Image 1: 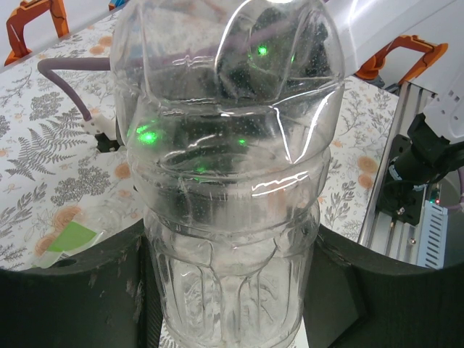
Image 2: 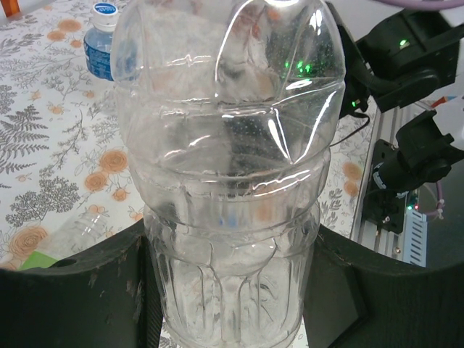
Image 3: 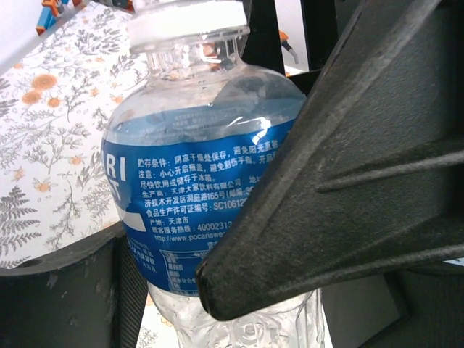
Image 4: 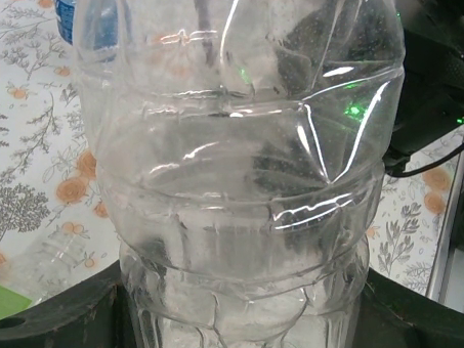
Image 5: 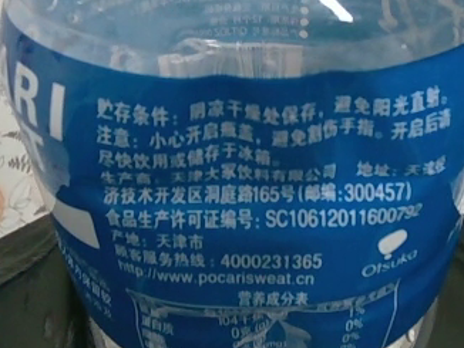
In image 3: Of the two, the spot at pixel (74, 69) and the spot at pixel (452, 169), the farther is the spot at pixel (74, 69).
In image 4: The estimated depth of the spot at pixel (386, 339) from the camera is 7.5 cm.
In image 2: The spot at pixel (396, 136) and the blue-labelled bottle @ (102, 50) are 45.9 cm apart.
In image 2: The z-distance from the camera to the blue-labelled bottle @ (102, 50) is 36.7 cm.
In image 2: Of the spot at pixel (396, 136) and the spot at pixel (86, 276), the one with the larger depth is the spot at pixel (396, 136).
